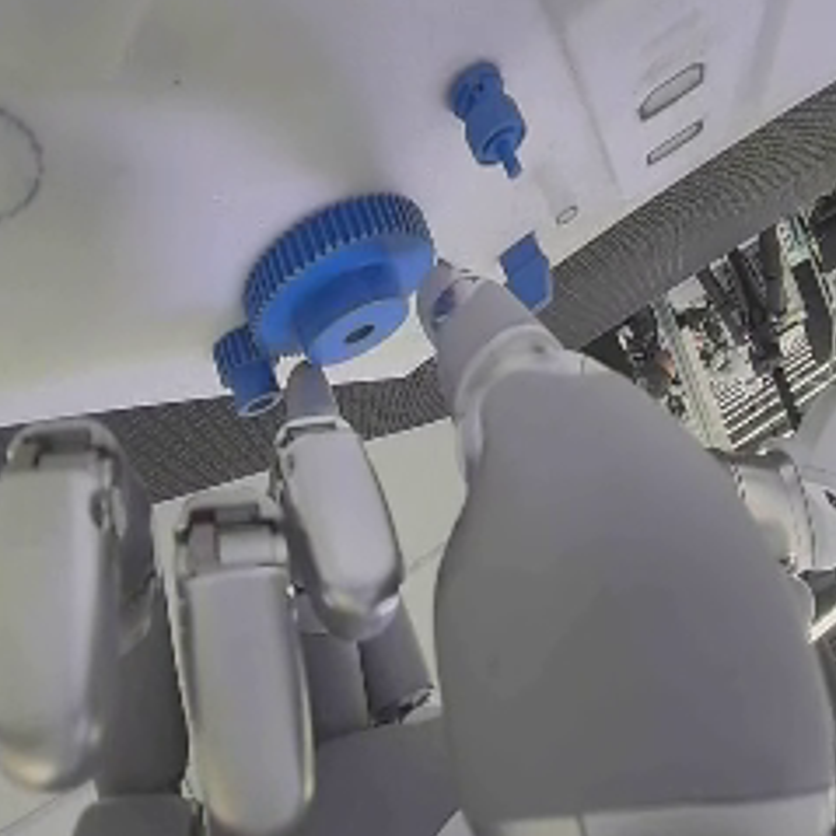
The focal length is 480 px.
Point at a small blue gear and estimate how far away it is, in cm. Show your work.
Location: (341, 281)
Edges: (249, 328), (427, 239)
Apparent size = √((427 - 249)² + (328 - 239)²) = 199 px
True size ≈ 5.4 cm
Distance = focal length · true size / apparent size = 480 · 5.4 / 199 = 13.0 cm
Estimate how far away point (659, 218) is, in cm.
27.1
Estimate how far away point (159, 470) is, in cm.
23.7
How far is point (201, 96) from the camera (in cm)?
6.6
